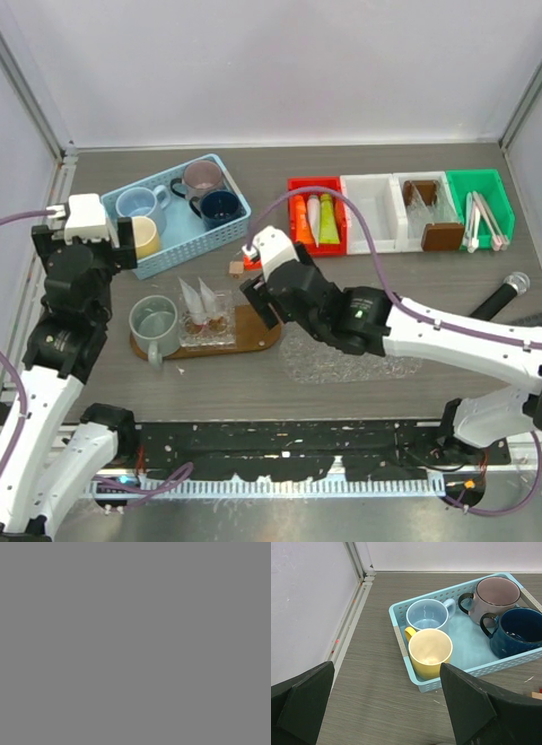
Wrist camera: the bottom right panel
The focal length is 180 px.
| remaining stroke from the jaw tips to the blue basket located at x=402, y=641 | 6.5 in |
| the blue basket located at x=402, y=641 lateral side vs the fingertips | right |
